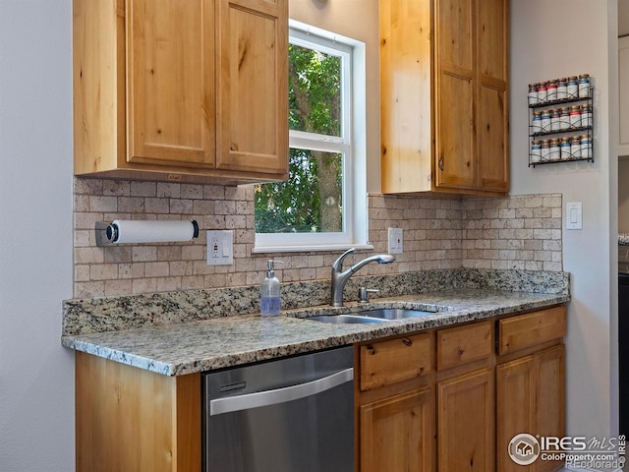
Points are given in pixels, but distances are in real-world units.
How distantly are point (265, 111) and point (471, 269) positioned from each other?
1809 millimetres

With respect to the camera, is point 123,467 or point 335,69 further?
point 335,69

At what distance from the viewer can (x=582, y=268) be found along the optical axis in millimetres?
2971

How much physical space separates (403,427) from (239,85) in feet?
4.26

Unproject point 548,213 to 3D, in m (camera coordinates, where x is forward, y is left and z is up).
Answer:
(3.08, -1.19, 0.11)

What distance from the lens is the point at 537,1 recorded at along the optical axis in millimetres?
3141

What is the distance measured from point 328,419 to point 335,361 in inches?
6.7

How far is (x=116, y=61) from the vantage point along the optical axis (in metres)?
1.72

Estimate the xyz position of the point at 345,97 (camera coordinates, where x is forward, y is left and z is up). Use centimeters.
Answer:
(294, -15, 67)

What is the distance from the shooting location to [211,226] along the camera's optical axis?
2.29 metres

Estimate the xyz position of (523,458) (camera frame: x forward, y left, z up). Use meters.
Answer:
(2.74, -0.94, -1.00)

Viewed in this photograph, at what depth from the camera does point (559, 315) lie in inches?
116

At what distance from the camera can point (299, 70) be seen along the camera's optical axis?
108 inches

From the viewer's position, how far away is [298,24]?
2.61 meters

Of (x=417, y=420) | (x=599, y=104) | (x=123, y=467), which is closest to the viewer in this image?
(x=123, y=467)

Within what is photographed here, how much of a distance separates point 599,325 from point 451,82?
1365mm

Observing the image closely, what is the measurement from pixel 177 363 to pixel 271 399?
1.02ft

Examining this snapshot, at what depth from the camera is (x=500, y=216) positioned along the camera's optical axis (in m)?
3.29

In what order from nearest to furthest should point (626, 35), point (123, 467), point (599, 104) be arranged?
point (123, 467), point (599, 104), point (626, 35)

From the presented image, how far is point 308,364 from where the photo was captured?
1752mm

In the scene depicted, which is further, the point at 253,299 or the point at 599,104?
the point at 599,104

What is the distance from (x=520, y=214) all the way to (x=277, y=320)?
1.63 meters
